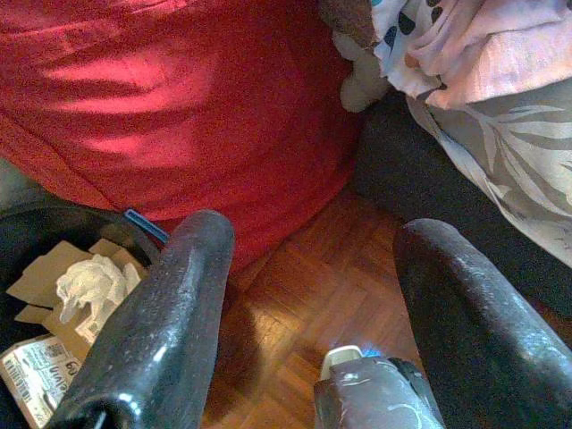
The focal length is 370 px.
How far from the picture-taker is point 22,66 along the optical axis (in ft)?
0.675

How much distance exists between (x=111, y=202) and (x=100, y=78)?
14.5 cm

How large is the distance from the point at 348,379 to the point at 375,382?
0.063 feet

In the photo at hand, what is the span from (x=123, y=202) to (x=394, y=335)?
448mm

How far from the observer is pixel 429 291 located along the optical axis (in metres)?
0.081

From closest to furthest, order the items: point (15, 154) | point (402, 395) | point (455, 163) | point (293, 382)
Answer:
1. point (402, 395)
2. point (15, 154)
3. point (455, 163)
4. point (293, 382)

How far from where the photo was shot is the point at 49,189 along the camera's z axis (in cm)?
33.2

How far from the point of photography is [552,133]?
306 mm

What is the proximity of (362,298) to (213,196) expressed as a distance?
321 mm

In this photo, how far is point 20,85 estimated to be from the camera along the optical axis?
214 mm

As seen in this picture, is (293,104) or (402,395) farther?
(293,104)

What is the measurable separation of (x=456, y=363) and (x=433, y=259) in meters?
0.021

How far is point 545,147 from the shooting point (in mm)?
318

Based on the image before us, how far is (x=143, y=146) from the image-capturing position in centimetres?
31.2

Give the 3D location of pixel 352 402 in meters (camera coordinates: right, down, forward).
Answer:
(0.040, 0.113, 0.214)

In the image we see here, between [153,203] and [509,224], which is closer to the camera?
[153,203]

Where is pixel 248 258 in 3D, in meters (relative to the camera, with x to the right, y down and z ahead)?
(-0.060, 0.073, 0.579)

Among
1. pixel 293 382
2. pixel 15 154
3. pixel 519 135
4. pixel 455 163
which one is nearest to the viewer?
pixel 15 154

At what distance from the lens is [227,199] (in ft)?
1.419

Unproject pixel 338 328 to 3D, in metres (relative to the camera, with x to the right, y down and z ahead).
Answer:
(0.086, 0.186, 0.581)

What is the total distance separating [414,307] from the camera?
0.092 meters

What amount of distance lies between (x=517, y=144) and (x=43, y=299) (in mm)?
564

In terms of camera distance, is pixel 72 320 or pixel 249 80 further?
pixel 72 320
